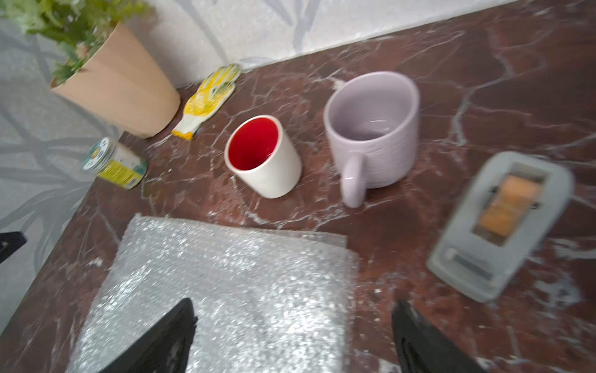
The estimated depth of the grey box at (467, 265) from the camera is 17 cm.
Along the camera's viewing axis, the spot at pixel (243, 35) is 48 cm out.
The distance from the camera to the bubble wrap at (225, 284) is 30 cm.
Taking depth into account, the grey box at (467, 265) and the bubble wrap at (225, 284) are 28 cm apart.
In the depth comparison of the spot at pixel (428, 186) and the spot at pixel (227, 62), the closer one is the spot at pixel (428, 186).
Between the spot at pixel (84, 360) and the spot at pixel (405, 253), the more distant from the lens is the spot at pixel (84, 360).
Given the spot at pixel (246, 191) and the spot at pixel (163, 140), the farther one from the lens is the spot at pixel (163, 140).
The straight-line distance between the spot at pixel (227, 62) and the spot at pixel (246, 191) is 39 cm.
